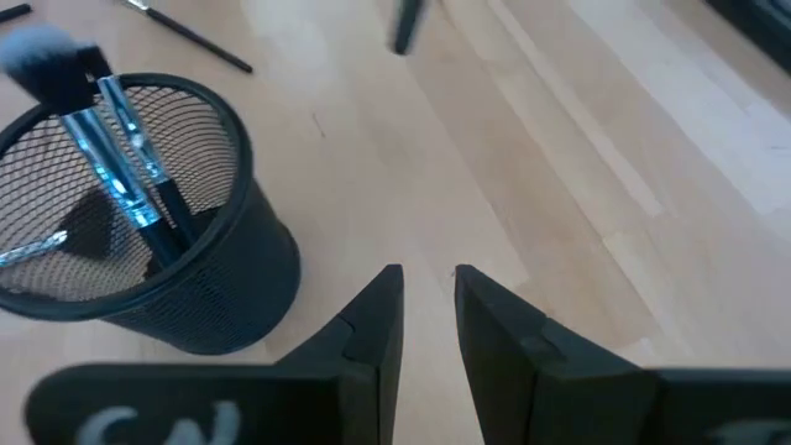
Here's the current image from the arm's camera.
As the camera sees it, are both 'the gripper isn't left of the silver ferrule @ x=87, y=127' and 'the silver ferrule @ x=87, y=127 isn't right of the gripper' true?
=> yes
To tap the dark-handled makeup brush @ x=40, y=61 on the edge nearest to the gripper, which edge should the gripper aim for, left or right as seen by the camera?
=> right
